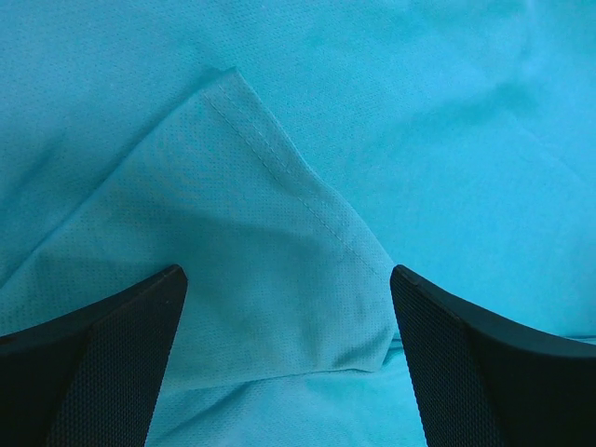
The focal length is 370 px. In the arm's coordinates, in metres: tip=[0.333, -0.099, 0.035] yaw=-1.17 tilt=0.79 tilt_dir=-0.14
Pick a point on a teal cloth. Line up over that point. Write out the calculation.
Teal cloth: pixel (414, 134)
Where the gripper would land: (270, 263)
Error right in the image ~ 0.084 m
Error up in the image ~ 0.057 m
Image right, in the arm's axes = (cos(yaw), sin(yaw)) = (cos(-1.17), sin(-1.17)) = (0.390, -0.921)
Image up, in the arm's axes = (-sin(yaw), cos(yaw)) = (0.921, 0.390)
Move = error right * image right + error up * image up = 0.084 * (0.390, -0.921) + 0.057 * (0.921, 0.390) = (0.085, -0.055) m
Goal = tip + move = (0.333, -0.099) + (0.085, -0.055) = (0.418, -0.154) m
Length of the move = sqrt(0.085**2 + (-0.055)**2) = 0.101 m
Lined up before the move (within 0.02 m)? 0.101 >= 0.02, so no
